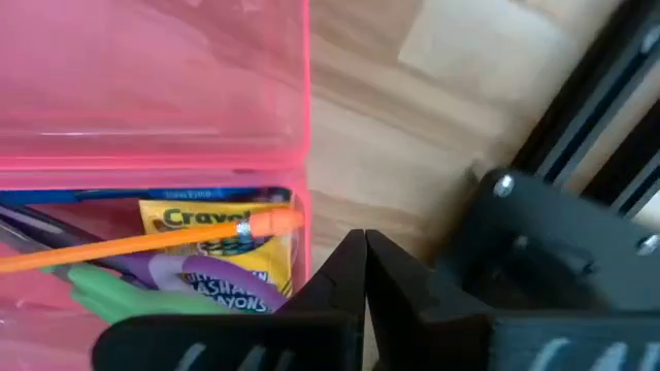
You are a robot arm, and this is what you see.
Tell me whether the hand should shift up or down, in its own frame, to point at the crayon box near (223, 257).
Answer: down
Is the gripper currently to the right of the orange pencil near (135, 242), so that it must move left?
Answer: yep
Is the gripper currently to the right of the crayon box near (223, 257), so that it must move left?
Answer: yep
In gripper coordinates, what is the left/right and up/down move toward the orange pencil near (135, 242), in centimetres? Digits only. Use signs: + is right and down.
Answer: (-10.5, 2.3)
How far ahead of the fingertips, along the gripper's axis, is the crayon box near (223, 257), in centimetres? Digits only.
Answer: 4.6
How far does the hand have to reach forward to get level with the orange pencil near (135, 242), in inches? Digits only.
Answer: 1.6
